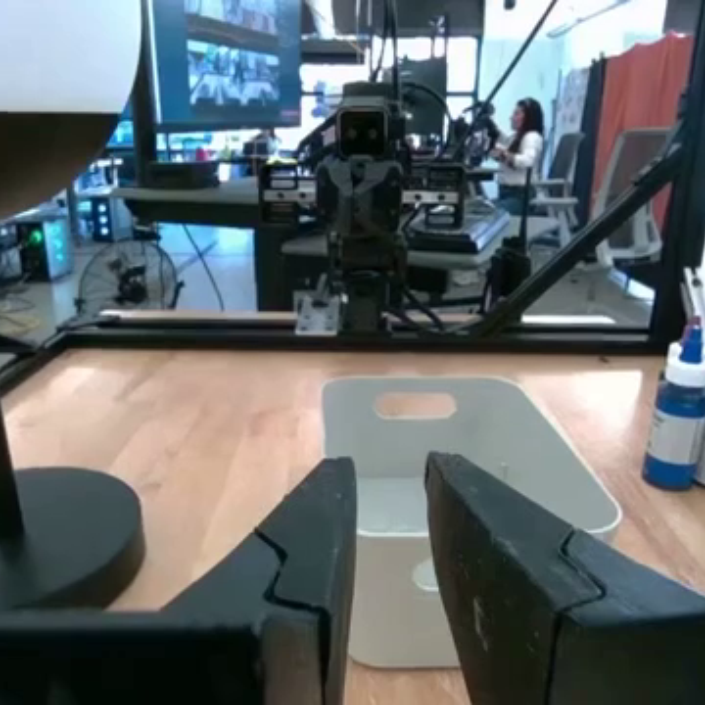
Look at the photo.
the blue-capped bottle horizontal side vs hand	right
axial distance tip to the blue-capped bottle	297 mm
